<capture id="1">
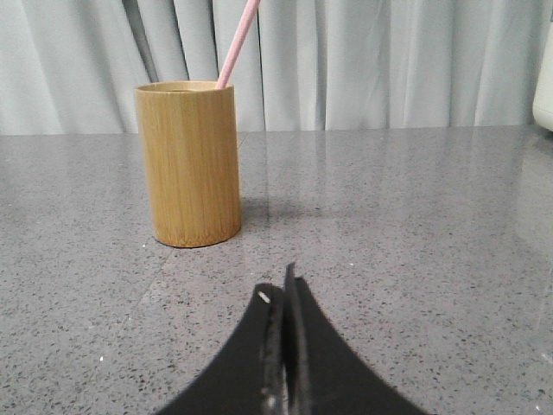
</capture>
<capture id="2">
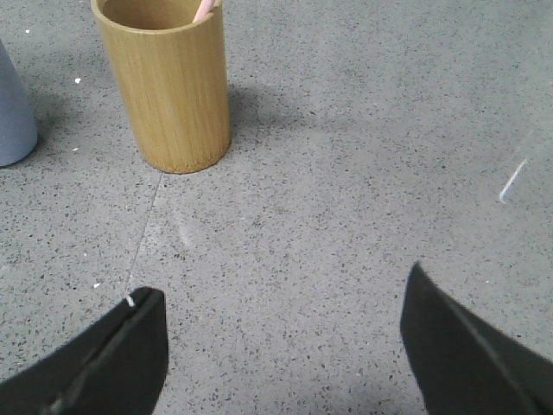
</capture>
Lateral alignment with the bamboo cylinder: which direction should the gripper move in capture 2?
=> left
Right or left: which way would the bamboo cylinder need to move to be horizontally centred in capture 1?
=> right
